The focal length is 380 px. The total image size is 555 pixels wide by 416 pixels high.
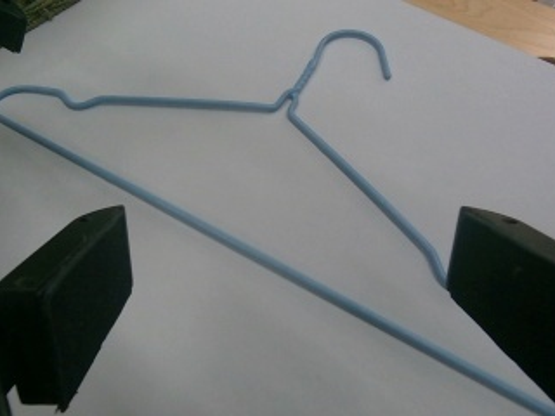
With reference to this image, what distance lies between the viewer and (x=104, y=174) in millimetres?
239

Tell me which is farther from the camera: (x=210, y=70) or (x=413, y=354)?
(x=210, y=70)

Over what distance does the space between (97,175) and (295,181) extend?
0.422 feet

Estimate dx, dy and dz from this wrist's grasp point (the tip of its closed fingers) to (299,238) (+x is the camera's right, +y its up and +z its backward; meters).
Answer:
(0.011, -0.011, -0.106)

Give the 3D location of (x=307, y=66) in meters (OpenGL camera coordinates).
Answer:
(0.022, 0.106, -0.284)

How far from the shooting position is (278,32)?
1.000ft

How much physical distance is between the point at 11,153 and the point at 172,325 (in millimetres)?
170

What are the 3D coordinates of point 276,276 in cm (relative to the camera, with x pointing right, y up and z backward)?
(-0.1, -3.8, -20.8)

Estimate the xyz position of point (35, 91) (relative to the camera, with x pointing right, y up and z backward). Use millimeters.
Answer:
(-183, 89, -272)

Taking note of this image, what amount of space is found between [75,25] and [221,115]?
169 millimetres

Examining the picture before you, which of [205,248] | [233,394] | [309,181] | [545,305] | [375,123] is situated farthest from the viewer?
[375,123]

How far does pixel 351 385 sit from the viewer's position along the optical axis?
0.600ft

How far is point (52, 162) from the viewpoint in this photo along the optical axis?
0.800 feet

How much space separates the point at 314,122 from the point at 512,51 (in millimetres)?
163

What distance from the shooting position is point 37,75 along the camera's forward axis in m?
0.282

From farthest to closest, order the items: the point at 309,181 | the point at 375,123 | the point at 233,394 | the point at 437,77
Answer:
the point at 437,77
the point at 375,123
the point at 309,181
the point at 233,394

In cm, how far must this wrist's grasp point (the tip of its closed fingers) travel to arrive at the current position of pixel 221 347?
10.5

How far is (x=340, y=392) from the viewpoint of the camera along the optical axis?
0.181 meters

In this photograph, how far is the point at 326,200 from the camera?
0.758 ft

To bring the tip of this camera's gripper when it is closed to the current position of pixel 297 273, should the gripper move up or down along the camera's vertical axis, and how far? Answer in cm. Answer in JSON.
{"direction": "down", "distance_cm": 2.9}

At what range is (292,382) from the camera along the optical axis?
0.183 meters

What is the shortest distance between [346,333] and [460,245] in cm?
11.5

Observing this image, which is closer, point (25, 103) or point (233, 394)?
point (233, 394)

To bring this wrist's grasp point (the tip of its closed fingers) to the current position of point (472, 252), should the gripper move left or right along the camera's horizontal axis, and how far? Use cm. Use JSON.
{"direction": "right", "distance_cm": 4.4}

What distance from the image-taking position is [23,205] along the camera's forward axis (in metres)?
0.228

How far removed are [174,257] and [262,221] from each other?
0.182 feet

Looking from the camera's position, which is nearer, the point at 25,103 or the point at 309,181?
the point at 309,181
